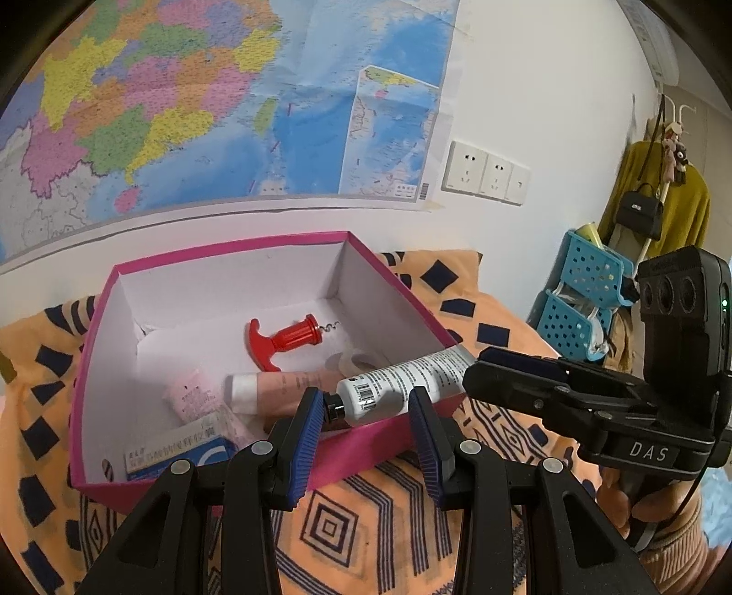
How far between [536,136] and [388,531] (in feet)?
2.263

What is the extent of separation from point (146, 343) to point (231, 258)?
152 millimetres

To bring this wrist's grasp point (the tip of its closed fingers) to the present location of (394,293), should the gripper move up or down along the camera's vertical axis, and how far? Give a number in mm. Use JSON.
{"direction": "up", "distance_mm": 63}

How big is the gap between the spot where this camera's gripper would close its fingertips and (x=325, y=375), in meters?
0.147

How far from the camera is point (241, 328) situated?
320 mm

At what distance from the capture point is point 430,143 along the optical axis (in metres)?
0.349

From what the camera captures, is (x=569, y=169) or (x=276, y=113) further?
(x=569, y=169)

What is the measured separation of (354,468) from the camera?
20.6 centimetres

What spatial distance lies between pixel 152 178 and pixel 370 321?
315mm

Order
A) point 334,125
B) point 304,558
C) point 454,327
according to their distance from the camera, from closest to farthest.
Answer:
point 304,558
point 334,125
point 454,327

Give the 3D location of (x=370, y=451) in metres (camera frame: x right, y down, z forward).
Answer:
(0.002, 0.092, 0.188)

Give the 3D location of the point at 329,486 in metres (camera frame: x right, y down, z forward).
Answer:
(-0.032, 0.139, 0.209)

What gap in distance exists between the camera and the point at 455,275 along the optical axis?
49.4 centimetres

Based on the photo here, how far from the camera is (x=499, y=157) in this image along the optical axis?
0.409 meters

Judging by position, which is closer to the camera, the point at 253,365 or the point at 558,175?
the point at 253,365

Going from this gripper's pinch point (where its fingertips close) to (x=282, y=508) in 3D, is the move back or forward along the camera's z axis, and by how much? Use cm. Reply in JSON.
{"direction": "back", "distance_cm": 6.6}

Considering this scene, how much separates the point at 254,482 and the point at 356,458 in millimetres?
139

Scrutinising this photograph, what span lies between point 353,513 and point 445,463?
0.170 m

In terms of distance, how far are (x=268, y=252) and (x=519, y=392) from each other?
0.288 metres

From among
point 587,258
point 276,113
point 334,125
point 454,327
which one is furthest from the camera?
point 587,258

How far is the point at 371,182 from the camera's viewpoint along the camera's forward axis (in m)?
0.356

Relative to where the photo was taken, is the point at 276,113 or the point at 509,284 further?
the point at 509,284

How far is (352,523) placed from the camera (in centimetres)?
18.6

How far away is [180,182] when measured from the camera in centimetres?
23.9

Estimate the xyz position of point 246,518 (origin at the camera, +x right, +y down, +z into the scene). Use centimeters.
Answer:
(-2.8, 4.5, 4.9)

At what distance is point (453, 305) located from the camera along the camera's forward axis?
469 millimetres

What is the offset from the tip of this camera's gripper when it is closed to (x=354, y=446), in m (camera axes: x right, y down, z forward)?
(-0.008, 0.043, 0.033)
